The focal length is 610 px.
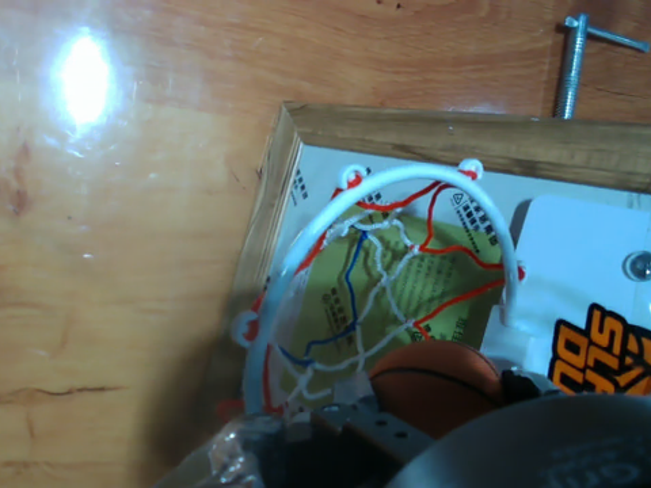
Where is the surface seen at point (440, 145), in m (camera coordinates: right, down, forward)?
(0.067, -0.057, 0.358)

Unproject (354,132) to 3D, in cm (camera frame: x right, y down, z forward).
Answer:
(2.0, -7.5, 41.3)

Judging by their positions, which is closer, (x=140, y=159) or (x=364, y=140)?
(x=364, y=140)

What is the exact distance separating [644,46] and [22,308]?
569 millimetres

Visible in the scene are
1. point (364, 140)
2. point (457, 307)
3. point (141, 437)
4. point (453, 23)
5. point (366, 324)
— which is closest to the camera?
point (457, 307)

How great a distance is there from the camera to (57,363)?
0.456 meters

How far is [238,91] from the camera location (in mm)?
468

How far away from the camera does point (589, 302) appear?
272 mm

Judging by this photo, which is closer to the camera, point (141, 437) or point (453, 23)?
point (141, 437)

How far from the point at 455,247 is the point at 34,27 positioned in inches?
12.73

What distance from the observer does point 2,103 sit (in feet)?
1.401

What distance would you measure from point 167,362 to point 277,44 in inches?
10.22

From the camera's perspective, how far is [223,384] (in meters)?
0.489

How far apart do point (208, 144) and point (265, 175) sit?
49 mm

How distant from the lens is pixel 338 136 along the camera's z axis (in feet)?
1.393

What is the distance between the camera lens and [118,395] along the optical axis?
470 mm

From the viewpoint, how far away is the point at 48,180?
440 millimetres

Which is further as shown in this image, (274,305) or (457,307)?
(457,307)

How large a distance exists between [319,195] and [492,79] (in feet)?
0.663

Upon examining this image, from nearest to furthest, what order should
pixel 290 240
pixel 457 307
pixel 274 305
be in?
pixel 274 305 → pixel 457 307 → pixel 290 240

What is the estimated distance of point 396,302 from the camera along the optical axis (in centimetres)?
34.6

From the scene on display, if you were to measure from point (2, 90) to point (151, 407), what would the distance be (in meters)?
0.253

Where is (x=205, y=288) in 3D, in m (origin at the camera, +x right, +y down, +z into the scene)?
(-0.093, 0.034, 0.478)
